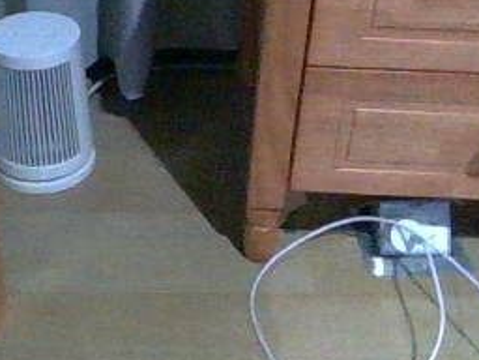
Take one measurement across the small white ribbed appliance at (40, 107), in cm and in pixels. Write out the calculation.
Real span ≈ 23.0 cm
Edges: (35, 11), (45, 191)
Span in the image = √((45 − 35)² + (191 − 11)²) = 180 px
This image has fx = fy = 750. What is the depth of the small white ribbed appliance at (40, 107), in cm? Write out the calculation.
Depth = focal length × real span / span in the image = 750 × 23.0 / 180 = 95.8 cm
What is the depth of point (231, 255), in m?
0.860
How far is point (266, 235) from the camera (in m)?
0.803
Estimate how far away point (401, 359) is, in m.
0.741
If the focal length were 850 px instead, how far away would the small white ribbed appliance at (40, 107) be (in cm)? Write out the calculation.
Depth = focal length × real span / span in the image = 850 × 23.0 / 180 = 108.6 cm
